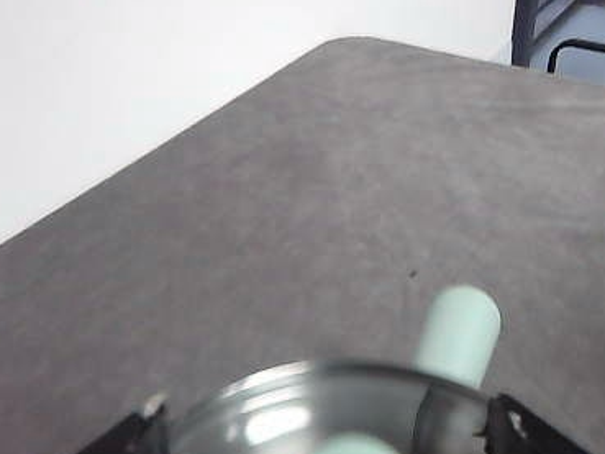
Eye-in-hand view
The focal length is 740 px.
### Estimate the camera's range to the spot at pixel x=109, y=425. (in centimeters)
Its depth is about 43 centimeters.

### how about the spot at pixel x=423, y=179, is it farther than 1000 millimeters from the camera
no

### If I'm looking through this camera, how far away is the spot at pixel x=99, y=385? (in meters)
Maybe 0.46 meters.

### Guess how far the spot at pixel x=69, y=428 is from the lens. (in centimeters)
Its depth is about 43 centimeters.

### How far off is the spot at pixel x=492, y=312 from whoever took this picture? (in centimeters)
Looks like 33 centimeters.

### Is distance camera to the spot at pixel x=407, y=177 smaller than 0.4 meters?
no

